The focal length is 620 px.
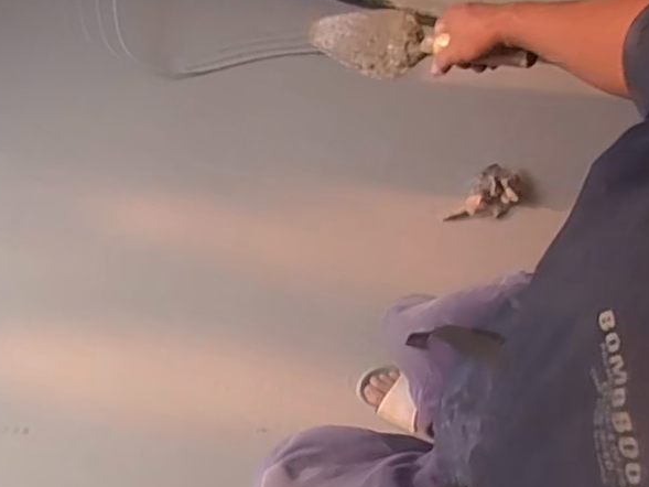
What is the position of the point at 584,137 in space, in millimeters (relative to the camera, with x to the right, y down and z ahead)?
(578, -243, 1450)

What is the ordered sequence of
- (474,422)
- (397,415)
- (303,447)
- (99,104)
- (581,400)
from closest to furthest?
1. (581,400)
2. (474,422)
3. (303,447)
4. (397,415)
5. (99,104)

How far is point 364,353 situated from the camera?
53.87 inches

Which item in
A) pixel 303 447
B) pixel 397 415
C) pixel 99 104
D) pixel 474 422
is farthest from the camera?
pixel 99 104

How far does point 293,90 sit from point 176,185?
1.244 ft

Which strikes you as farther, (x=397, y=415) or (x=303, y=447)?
(x=397, y=415)

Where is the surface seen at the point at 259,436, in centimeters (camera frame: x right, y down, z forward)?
(-13.8, 39.4, 129.3)

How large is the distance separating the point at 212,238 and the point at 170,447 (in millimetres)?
446

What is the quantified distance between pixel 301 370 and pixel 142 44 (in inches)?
34.16

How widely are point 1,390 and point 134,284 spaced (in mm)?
350

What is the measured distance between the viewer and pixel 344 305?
139.3 cm

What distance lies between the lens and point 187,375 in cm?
132.1

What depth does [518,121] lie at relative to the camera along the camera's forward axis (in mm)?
1476

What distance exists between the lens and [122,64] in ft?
4.742

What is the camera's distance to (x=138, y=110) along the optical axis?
1457 mm

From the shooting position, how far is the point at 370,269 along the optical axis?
141.2cm

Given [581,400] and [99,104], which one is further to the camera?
[99,104]

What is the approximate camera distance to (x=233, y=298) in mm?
1366

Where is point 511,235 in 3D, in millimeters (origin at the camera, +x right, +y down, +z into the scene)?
(412, -22, 1437)

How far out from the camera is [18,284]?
1321 millimetres

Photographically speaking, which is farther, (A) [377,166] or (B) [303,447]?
(A) [377,166]

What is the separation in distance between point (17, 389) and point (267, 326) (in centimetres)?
54.3

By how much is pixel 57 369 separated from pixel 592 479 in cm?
120.0
